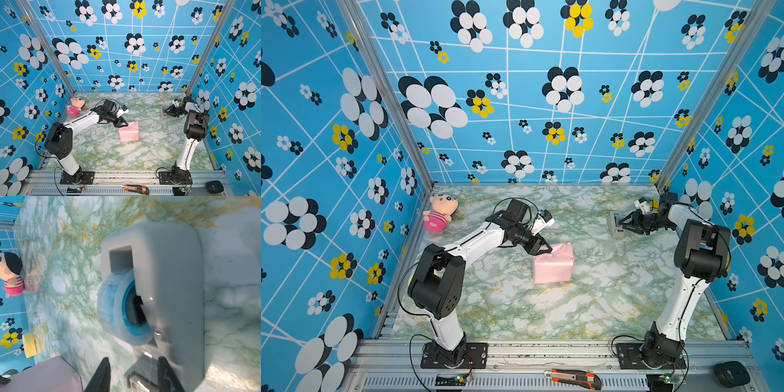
Should you shift left or right to be lined up with the tape dispenser at (168, 264)? -> right
